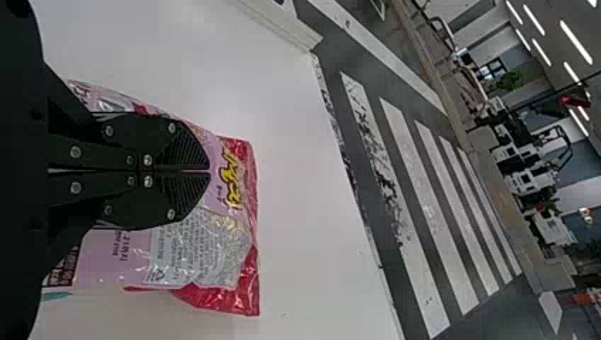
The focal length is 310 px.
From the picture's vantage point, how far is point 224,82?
41.4 cm

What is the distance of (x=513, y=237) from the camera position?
556.1cm

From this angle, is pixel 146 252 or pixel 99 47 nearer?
pixel 146 252

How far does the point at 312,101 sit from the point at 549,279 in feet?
20.608

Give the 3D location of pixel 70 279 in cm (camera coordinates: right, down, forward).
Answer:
(-12.0, 5.7, 15.5)

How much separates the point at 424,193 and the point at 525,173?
597.8cm

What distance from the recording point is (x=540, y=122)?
32.786 feet

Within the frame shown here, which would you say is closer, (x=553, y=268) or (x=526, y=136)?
(x=553, y=268)

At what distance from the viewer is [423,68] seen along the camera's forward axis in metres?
6.363

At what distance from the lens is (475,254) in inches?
139.81

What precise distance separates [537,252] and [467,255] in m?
3.848

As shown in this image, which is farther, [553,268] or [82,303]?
[553,268]

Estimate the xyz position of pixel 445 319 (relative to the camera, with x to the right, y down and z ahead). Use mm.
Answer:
(1052, 1132, 2289)

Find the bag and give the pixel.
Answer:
(234, 177)

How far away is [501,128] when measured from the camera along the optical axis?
7.824 metres

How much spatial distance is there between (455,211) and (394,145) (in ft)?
4.301

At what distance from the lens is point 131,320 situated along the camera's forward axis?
22.3 cm

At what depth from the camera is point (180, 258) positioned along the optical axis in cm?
19.8
